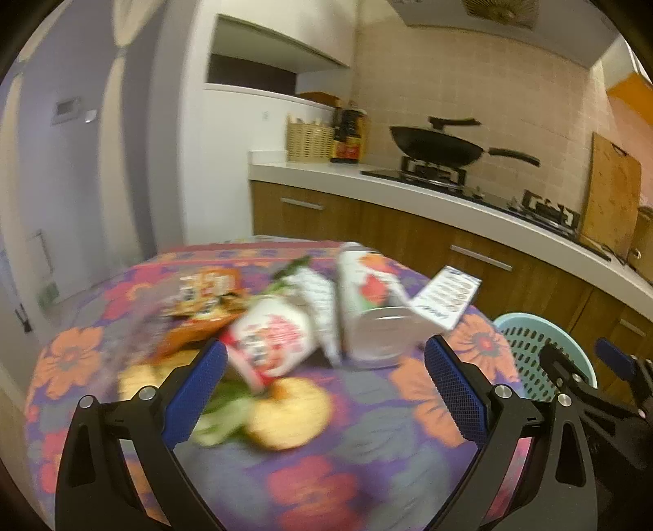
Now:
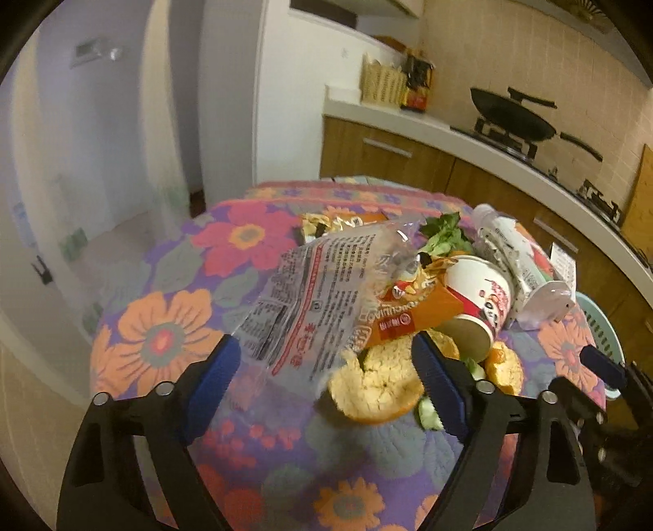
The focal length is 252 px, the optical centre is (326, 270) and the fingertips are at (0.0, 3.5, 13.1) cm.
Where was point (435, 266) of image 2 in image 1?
[233, 307]
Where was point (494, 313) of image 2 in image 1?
[259, 345]
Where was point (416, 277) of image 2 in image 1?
[211, 316]
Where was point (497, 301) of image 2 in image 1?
[271, 334]
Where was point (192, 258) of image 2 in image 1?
[100, 306]
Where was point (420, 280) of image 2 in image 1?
[213, 318]
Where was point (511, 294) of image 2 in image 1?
[315, 328]
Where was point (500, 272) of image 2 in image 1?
[294, 306]
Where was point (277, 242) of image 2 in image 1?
[156, 295]
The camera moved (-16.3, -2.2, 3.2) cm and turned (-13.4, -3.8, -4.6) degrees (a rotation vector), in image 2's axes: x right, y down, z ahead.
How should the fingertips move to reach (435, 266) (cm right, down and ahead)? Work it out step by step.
Match in image 1: (233, 307)
Lens distortion: too large to triangulate
Depth by eye: about 19.4 cm
Right of the camera: about 8.9 cm
Down from the camera: about -0.3 cm
From the fingertips = (right, down, depth) - fingertips = (8.9, -0.3, 19.4) - (0.0, 3.5, 13.1) = (8.9, -3.8, 6.3) cm
Would the fingertips close on that exact spot? no
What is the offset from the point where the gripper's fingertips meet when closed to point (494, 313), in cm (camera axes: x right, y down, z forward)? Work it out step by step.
Match in image 1: (259, 345)
Lens distortion: too large to triangulate
Depth by eye: about 15.3 cm
Right of the camera: about 12.4 cm
Down from the camera: about 3.1 cm
From the fingertips = (right, down, depth) - fingertips = (12.4, 3.1, 15.3) - (0.0, 3.5, 13.1) = (12.4, -0.4, 2.2) cm
Would the fingertips close on that exact spot? no
